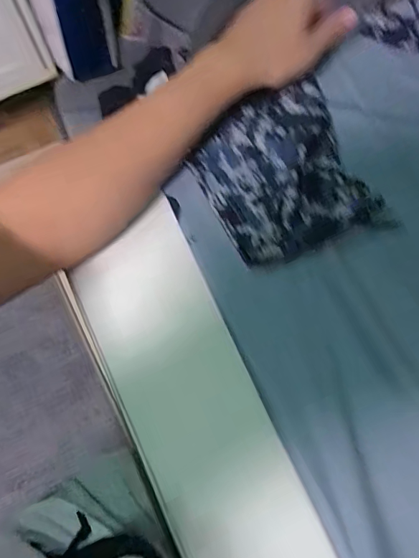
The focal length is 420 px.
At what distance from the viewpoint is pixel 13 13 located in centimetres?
92.9

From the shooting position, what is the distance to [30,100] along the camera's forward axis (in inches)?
46.37

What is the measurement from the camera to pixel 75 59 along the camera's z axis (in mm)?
1067

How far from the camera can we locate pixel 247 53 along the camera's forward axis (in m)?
0.375

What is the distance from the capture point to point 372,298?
360 mm

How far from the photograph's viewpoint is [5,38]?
0.965 m

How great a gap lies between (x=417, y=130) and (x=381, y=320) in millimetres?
182

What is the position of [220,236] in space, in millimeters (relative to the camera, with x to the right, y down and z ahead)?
(10, -37, 364)

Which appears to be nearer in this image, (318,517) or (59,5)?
(318,517)

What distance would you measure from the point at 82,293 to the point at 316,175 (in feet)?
0.745

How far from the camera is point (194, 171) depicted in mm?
391

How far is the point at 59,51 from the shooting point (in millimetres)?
1041

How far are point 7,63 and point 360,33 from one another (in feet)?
2.953

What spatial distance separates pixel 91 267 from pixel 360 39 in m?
0.372

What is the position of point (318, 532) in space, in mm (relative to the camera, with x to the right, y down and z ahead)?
(77, 179, 295)

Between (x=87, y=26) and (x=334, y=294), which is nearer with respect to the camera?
(x=334, y=294)

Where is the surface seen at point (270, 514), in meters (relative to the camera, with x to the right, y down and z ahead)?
(0.044, 0.171, 0.304)

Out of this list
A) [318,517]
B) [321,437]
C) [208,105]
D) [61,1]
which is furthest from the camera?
[61,1]

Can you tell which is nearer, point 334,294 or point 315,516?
point 315,516

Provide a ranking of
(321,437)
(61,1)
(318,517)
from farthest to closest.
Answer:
(61,1), (321,437), (318,517)

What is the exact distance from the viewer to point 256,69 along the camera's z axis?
378 mm

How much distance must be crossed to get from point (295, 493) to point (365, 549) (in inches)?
2.18

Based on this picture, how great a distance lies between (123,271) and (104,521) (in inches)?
10.74
